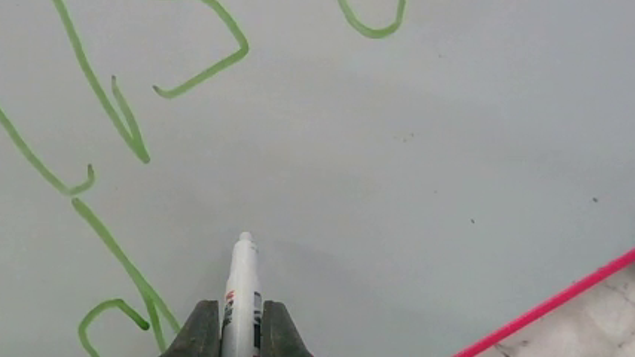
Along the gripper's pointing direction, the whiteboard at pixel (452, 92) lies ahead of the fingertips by 9 centimeters.
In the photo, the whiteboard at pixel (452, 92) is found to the right of the gripper.
